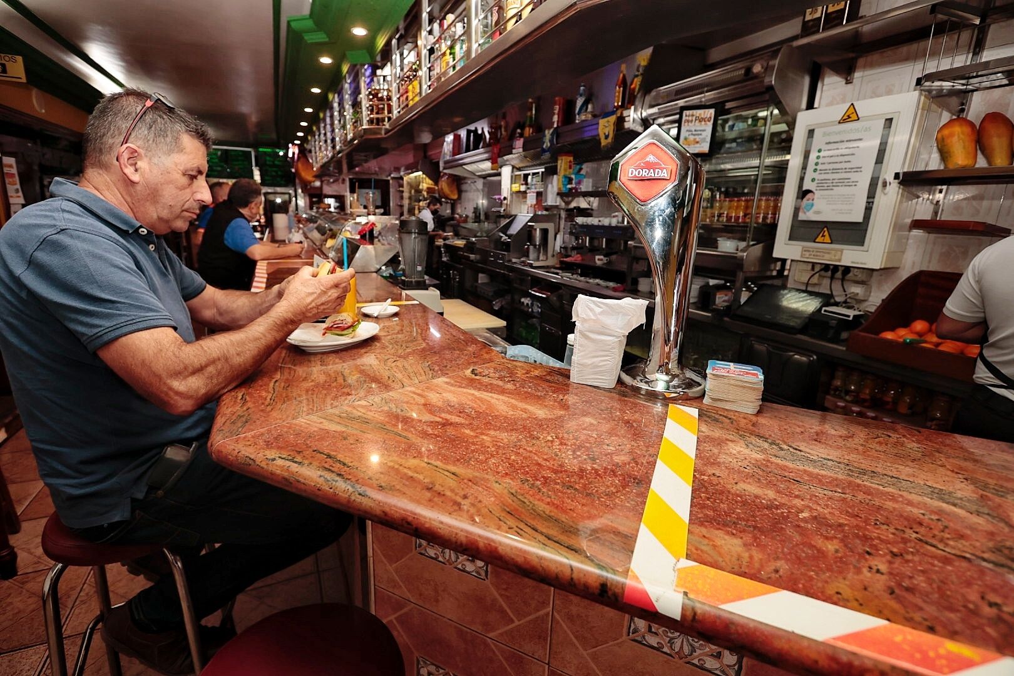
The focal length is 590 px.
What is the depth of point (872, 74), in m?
1.955
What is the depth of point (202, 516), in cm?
99.8
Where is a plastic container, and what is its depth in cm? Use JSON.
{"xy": [902, 314], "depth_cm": 176.6}
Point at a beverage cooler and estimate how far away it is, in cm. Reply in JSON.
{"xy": [735, 155], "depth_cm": 224.5}
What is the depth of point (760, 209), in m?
2.162
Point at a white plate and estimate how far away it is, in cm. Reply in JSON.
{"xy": [328, 342], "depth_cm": 115.7}
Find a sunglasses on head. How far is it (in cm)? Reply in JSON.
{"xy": [141, 114], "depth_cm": 103.9}
